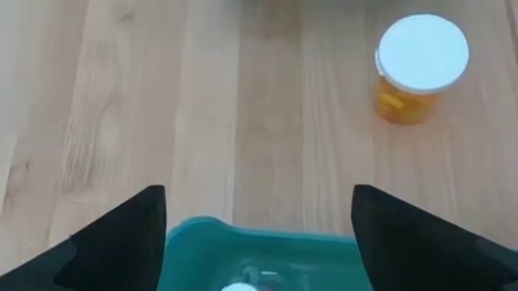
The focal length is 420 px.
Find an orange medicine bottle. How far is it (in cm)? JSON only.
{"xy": [421, 54], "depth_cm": 21.9}
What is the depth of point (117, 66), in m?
0.343
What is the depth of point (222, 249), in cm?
24.7
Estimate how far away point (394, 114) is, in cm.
26.3
